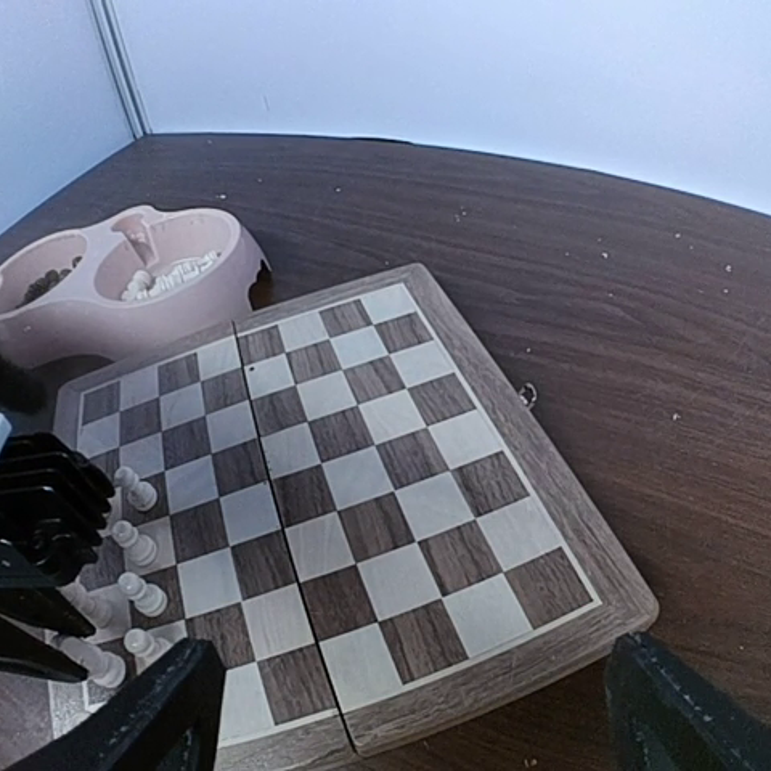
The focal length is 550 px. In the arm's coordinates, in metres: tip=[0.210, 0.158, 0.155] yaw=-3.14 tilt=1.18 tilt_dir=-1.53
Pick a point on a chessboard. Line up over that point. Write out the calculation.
Chessboard: at (392, 561)
Where the gripper would land: (447, 747)
Gap right in the image ≈ -0.021 m
Gap up in the image ≈ 0.083 m
Image right, in the arm's axes = (cos(yaw), sin(yaw)) = (cos(-3.14), sin(-3.14)) = (-1.000, -0.002)
Image up, in the arm's axes = (-sin(yaw), cos(yaw)) = (0.002, -1.000)
Move = gap right × image right + gap up × image up = -0.021 × (-1.000, -0.002) + 0.083 × (0.002, -1.000) = (0.021, -0.083) m
New position = tip + move = (0.210, 0.158) + (0.021, -0.083) = (0.231, 0.075) m
Length of the move = √(0.021² + (-0.083)²) = 0.086 m
Already lined up (within 0.02 m)? 0.086 ≥ 0.02, so no
